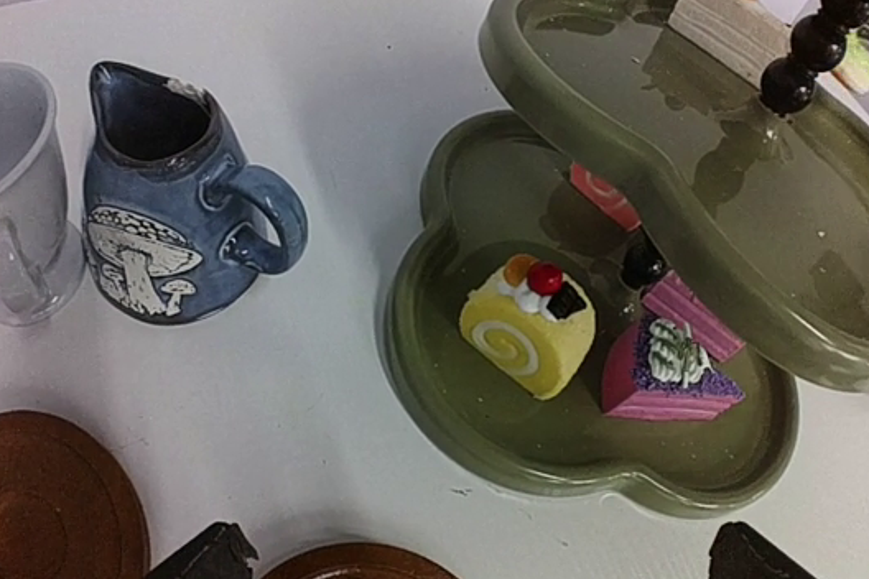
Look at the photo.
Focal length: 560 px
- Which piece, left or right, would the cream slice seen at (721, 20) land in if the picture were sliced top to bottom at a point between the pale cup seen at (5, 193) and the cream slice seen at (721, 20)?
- right
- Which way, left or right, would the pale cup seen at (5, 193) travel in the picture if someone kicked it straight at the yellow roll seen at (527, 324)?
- right
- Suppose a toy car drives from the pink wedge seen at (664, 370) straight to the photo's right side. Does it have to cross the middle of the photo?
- no
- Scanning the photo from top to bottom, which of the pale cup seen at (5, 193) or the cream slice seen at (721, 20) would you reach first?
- the cream slice
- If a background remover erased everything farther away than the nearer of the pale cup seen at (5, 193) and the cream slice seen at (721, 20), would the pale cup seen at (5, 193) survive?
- yes
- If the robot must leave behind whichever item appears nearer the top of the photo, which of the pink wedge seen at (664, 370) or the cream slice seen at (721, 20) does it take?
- the pink wedge
